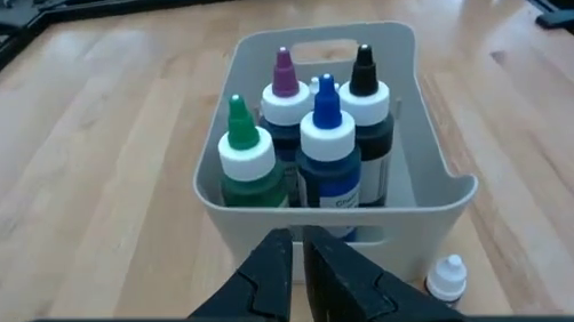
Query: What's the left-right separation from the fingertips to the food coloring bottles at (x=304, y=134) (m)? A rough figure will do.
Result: Around 0.01 meters right.
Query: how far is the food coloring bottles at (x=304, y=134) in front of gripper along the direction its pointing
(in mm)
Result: Still 80 millimeters.
